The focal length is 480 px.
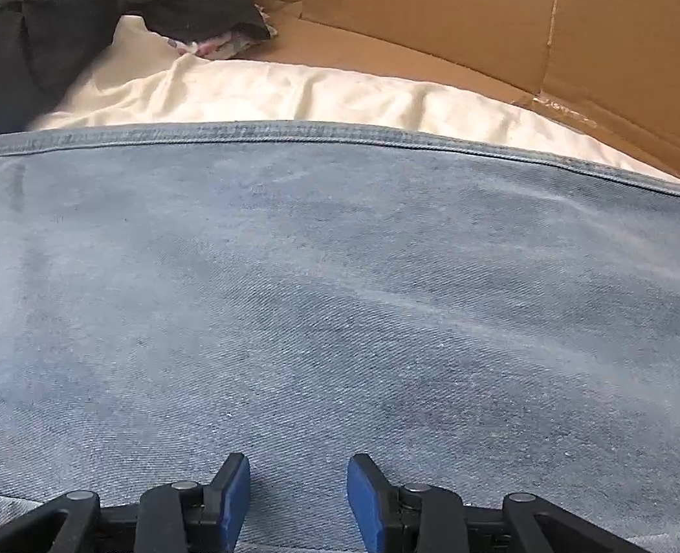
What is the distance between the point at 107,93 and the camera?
33.5 centimetres

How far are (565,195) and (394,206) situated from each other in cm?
9.5

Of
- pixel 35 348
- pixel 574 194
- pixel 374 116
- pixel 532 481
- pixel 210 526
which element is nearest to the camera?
pixel 210 526

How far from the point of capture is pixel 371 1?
0.43 metres

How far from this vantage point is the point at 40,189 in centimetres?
27.0

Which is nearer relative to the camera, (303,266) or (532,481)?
(532,481)

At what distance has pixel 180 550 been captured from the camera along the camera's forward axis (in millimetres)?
62

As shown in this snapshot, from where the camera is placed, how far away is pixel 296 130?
27.2cm

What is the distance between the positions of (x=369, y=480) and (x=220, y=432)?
0.08 meters

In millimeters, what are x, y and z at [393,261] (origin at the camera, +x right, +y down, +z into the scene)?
(23, -7, 209)

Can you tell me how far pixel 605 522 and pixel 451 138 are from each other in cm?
21.0

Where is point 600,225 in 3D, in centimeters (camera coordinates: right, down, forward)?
(13.3, -3.0, 22.0)

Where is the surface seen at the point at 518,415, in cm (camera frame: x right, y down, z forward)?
(6.6, 4.9, 16.1)

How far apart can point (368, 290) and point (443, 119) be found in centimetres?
15.0

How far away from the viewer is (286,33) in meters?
0.48

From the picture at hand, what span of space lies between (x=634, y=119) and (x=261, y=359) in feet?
1.04

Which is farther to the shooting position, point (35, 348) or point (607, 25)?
point (607, 25)

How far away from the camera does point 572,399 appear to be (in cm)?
16.3

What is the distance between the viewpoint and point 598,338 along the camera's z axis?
0.18 meters

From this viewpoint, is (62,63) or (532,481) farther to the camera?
(62,63)

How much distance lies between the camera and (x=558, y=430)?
0.512 feet

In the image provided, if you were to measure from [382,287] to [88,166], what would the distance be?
0.21 meters

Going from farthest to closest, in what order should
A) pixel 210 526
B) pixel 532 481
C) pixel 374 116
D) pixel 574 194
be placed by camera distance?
pixel 374 116, pixel 574 194, pixel 532 481, pixel 210 526
